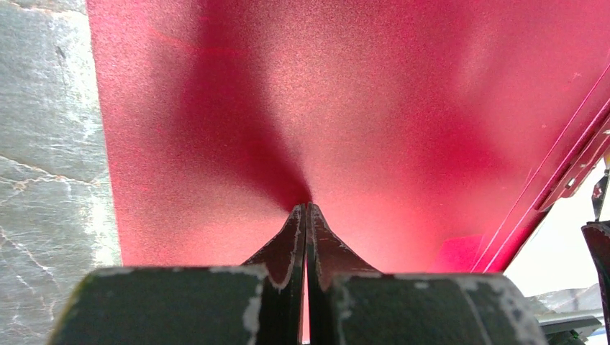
Distance of the surface at [311, 261] from the lens?
A. 3.9 centimeters B. 8.2 centimeters C. 17.5 centimeters
B.
Determine the additional camera distance of the surface at [495, 231] over the surface at [413, 53].
A. 9.2 centimeters B. 6.3 centimeters
A.
Depth estimate for the surface at [55, 302], please.
A. 1.4 centimeters B. 13.6 centimeters C. 6.4 centimeters D. 3.0 centimeters
B.
Which has the larger depth value, the surface at [376, 26] or the surface at [362, 234]?
A. the surface at [362, 234] B. the surface at [376, 26]
A.
I'm wondering how far the surface at [55, 302] is from the surface at [376, 26].
A. 9.9 centimeters B. 17.7 centimeters C. 31.6 centimeters D. 56.2 centimeters
B.
Let me check the distance from the surface at [311, 261] to the surface at [167, 211].
A. 7.5 centimeters B. 4.3 centimeters
A.
Looking at this photo, what's the depth of the surface at [167, 211]?
A. 12.8 centimeters B. 2.7 centimeters C. 5.9 centimeters D. 1.3 centimeters
A.
